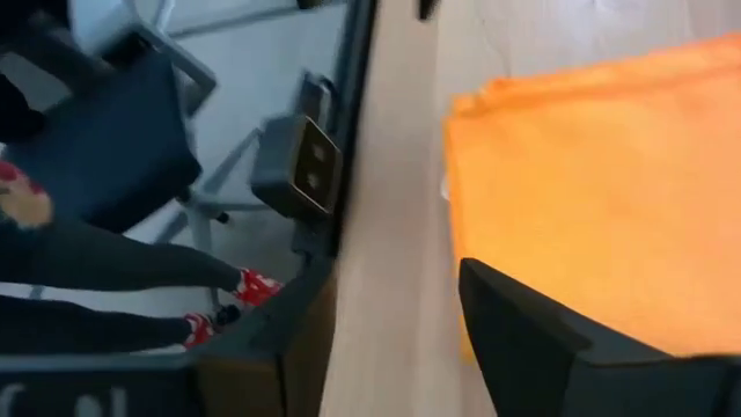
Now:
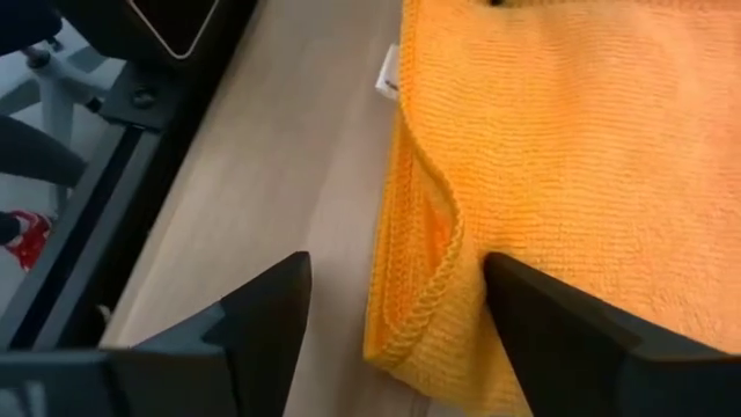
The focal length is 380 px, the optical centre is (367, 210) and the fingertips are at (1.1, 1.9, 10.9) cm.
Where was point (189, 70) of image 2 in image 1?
[328, 214]
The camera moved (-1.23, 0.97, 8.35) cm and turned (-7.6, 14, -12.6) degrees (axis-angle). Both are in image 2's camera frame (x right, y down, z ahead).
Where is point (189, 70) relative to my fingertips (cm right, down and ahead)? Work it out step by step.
Match in image 1: (328, 214)
Lens distortion: small
Corrected for the turn = (328, 214) rotated by (7.6, -14, 12.6) degrees = (235, 142)
Parallax in y = 142 - 70 = 72 px
Pixels from centre = 142 - 210 = -68 px
Depth = (focal length · move down - pixels from centre · move ahead) / parallax = (380 · 0.97 - (-68) · 8.35) / 72 = (368.6 - (-567.8)) / 72 = 936.4 / 72 = 13.0 cm
Right of the camera = (x - centre x) · depth / focal length = (189 - 367) · 13.0 / 380 = -6.1 cm
Down from the camera = (y - centre y) · depth / focal length = (70 - 210) · 13.0 / 380 = -4.8 cm
From the fingertips = (right, down, depth) - fingertips = (-6.1, -4.8, 13.0) - (1.1, 1.9, 10.9) = (-7.2, -6.7, 2.1) cm
Would the fingertips close on that exact spot? no
